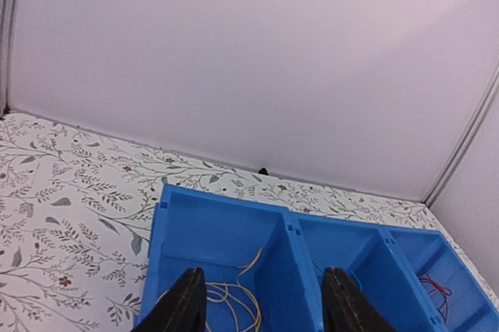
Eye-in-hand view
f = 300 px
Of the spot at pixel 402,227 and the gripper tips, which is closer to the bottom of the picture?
The gripper tips.
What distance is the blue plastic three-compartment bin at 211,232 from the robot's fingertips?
Approximately 0.263 meters.
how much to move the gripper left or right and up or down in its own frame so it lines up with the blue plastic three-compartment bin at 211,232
Left by 0.064 meters, then down by 0.167 meters.
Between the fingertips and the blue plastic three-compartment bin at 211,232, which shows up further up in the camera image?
The blue plastic three-compartment bin at 211,232.
